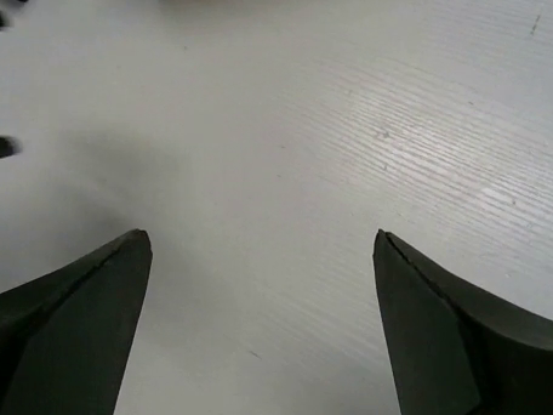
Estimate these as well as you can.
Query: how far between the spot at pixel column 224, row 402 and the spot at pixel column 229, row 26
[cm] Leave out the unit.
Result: 28.9
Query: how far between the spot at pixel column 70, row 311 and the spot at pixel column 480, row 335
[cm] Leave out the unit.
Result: 7.5
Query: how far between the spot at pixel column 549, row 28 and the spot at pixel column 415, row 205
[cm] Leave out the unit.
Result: 13.8
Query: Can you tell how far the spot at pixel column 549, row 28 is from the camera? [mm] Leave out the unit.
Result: 288
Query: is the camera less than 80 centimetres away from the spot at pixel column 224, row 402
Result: Yes
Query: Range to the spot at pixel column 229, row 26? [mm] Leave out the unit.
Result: 381
